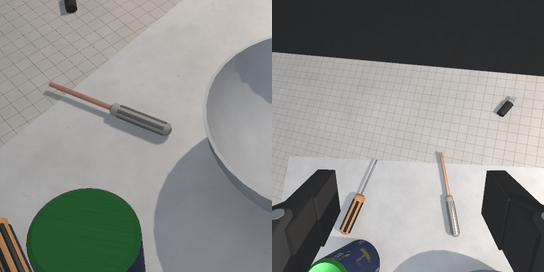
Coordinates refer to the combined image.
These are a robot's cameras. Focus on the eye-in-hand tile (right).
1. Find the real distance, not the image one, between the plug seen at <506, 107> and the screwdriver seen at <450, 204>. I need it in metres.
0.192 m or so.
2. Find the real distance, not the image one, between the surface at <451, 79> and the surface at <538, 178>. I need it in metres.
0.228 m or so.
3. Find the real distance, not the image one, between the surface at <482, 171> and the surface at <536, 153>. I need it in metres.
0.089 m or so.
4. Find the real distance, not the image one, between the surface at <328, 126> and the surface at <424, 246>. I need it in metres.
0.306 m or so.
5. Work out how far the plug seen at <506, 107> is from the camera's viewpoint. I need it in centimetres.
Approximately 36.4 cm.
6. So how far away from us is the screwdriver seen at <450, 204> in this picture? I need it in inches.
13.7 in or so.
